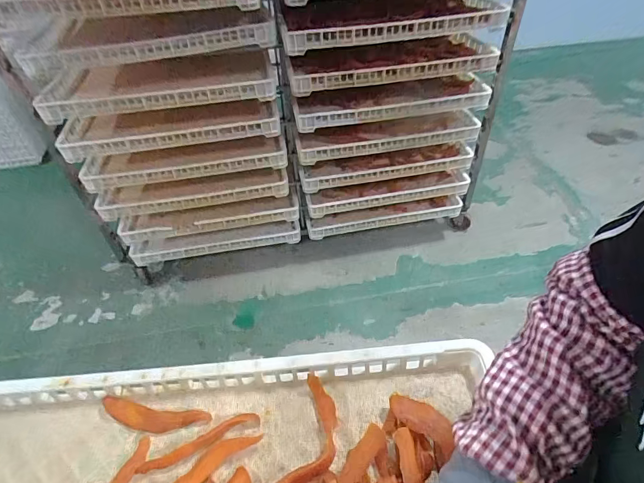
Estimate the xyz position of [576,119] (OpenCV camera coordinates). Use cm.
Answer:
(94.7, -44.9, 144.0)

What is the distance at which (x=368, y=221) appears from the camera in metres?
1.43

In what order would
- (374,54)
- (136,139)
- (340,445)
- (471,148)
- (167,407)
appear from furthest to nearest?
(471,148), (136,139), (374,54), (167,407), (340,445)

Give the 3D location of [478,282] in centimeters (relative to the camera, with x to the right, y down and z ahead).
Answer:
(58.3, 15.6, 141.7)

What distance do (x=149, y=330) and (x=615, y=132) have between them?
182.6 cm

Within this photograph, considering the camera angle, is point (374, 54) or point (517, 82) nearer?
point (374, 54)

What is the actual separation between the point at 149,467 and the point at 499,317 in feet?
4.05

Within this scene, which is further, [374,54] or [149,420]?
[374,54]

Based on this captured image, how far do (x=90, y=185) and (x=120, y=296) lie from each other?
0.52 metres

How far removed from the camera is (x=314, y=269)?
5.096ft

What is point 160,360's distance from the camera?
1.37 m

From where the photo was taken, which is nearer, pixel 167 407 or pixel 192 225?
pixel 167 407

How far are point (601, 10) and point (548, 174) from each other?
522 millimetres

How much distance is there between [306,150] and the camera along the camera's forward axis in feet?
3.68

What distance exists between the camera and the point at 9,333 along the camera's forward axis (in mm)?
1331

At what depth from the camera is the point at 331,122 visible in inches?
40.48

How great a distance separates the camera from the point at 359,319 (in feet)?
4.74

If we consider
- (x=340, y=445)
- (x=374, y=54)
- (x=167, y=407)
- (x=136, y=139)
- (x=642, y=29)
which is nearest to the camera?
(x=340, y=445)

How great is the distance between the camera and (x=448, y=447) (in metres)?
0.41

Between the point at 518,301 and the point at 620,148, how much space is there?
660 millimetres

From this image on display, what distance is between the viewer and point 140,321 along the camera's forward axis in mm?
1426

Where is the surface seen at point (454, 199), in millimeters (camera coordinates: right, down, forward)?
(466, -142, 1364)

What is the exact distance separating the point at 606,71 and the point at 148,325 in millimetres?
1840
